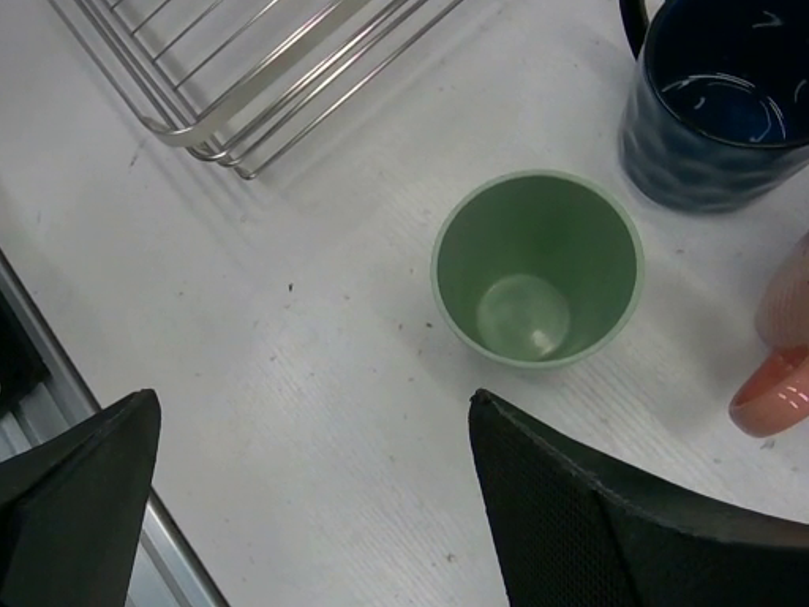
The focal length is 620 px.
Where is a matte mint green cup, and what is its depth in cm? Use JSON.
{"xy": [536, 255], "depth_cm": 31.2}
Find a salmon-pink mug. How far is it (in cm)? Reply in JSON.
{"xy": [771, 400], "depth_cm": 22.7}
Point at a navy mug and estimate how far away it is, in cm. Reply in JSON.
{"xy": [705, 84], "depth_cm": 32.4}
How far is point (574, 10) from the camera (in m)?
0.36
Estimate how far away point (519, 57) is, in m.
0.37
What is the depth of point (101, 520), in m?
0.11
